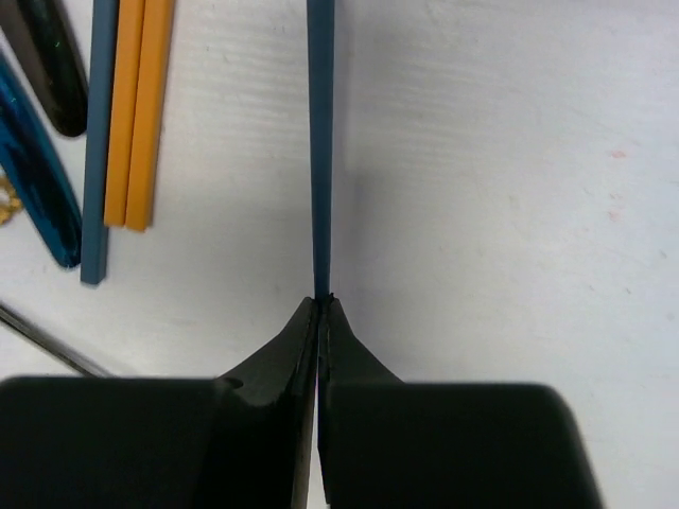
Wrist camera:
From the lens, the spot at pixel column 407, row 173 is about 0.135 m away.
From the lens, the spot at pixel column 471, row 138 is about 0.127 m away.
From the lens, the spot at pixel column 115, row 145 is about 0.129 m away.
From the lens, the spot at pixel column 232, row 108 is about 0.126 m away.
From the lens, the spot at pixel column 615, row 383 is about 0.184 m away.
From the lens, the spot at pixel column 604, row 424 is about 0.201 m away.
